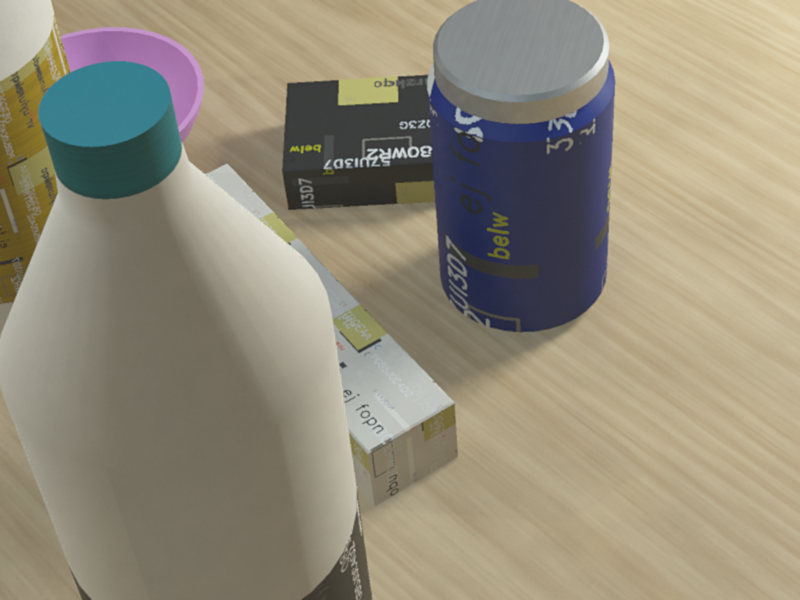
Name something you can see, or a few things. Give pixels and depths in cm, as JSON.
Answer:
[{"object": "jar", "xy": [522, 160], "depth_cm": 63.4}, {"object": "box", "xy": [357, 143], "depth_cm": 77.2}]

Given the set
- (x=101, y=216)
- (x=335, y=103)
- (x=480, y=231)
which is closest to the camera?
(x=101, y=216)

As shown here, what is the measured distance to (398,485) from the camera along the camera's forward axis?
65.7 cm

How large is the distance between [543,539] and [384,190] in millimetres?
211

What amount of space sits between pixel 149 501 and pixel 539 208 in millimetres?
299

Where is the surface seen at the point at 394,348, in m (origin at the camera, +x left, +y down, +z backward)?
(0.002, 0.020, -0.666)

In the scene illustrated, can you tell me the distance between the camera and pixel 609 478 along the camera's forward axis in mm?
659

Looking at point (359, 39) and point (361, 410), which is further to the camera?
point (359, 39)

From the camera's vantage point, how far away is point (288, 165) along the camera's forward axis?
76.4cm

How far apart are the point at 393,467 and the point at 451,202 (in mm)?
116

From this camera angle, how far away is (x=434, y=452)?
0.658 metres

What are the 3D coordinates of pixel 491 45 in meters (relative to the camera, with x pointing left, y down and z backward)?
(-0.037, -0.103, -0.638)

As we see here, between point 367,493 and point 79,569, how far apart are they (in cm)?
22.7

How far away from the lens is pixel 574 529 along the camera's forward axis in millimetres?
643

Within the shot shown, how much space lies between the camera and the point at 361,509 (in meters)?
0.656

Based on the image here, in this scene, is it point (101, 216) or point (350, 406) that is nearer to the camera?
point (101, 216)

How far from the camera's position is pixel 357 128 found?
0.779m

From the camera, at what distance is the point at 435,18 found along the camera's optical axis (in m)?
0.881
